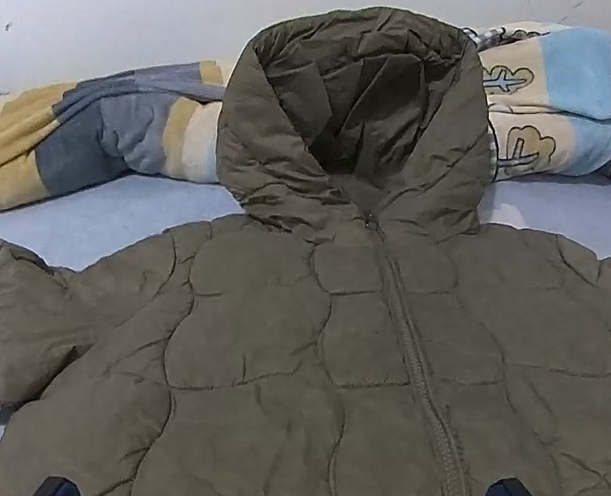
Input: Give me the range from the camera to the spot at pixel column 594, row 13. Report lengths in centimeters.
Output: That's 93.9 cm.
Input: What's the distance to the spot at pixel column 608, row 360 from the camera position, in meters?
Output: 0.280 m.
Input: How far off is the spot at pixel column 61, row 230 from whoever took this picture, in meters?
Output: Maybe 0.517 m.
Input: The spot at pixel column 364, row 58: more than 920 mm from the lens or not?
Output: no
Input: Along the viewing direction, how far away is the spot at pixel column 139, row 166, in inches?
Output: 24.2 in or so.
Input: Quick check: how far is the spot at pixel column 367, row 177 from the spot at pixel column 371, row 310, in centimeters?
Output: Around 22.3 cm, point to point.
